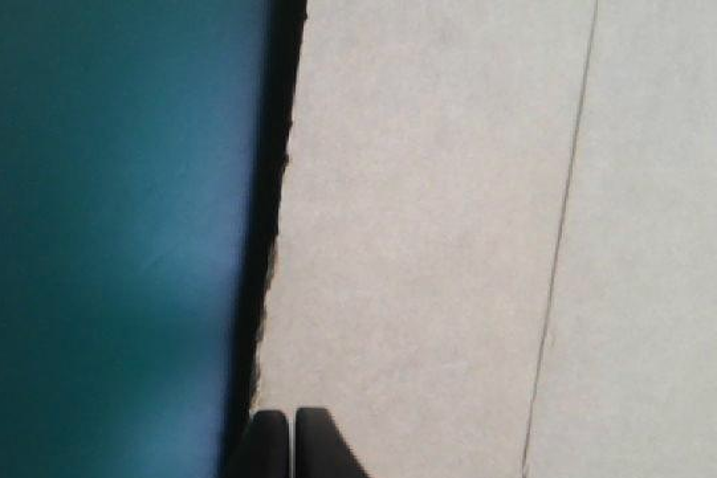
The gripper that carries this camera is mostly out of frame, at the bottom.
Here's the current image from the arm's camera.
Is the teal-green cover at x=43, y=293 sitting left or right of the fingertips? left
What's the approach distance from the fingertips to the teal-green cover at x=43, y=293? 6.0 cm
